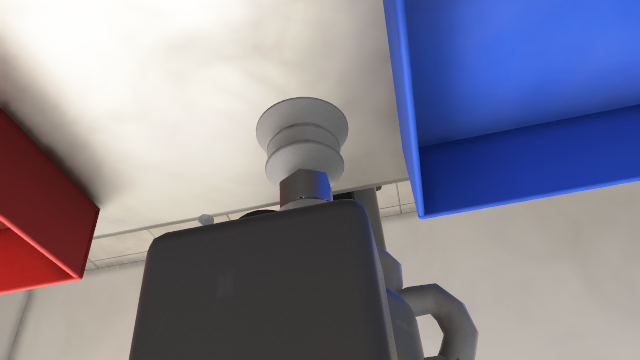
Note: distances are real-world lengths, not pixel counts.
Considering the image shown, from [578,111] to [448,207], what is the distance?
0.082 metres

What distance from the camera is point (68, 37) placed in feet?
0.641

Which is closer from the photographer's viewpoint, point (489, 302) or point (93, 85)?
point (93, 85)

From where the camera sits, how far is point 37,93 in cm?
21.5

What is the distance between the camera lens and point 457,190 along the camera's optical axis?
0.234 metres

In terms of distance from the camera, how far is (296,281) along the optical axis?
0.061 meters

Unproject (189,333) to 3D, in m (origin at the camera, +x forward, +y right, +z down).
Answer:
(0.060, -0.016, 0.018)

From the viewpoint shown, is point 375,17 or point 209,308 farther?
point 375,17

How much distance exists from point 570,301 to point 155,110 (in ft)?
5.155

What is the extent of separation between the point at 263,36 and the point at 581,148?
0.507ft

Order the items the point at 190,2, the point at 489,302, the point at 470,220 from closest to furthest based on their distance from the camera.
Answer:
1. the point at 190,2
2. the point at 489,302
3. the point at 470,220

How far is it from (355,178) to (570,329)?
4.734ft

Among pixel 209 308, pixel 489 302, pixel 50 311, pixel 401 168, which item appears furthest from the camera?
pixel 50 311

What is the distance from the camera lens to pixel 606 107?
24.2 centimetres

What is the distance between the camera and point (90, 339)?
177.8 cm

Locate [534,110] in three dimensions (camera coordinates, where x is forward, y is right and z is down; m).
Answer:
(0.240, 0.103, -0.033)

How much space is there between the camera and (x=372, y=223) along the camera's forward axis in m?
1.067

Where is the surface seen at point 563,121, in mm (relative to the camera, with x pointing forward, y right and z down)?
(245, 119, -29)

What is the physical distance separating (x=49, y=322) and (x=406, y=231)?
136.2cm

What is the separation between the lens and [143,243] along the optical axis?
1.859 metres

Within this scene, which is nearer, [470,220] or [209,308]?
[209,308]

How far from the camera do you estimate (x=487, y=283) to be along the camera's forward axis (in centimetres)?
159.1

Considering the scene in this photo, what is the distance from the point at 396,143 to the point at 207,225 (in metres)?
0.195
